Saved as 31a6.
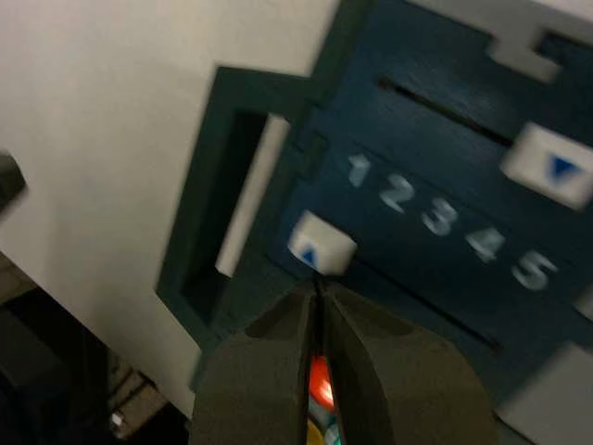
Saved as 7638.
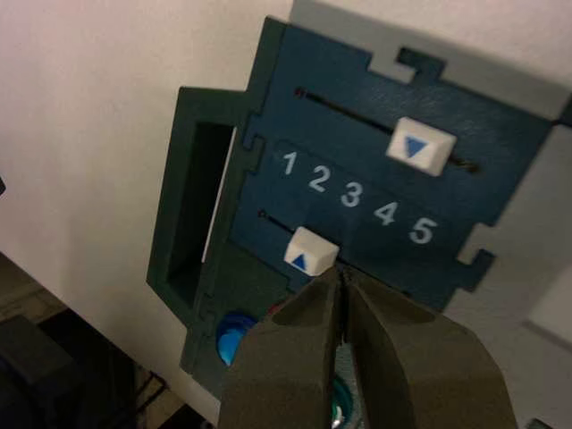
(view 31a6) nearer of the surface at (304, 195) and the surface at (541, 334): surface at (541, 334)
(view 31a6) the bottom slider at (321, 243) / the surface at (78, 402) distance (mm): 265
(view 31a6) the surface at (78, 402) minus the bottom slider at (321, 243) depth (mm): 156
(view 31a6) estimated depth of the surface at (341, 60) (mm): 123
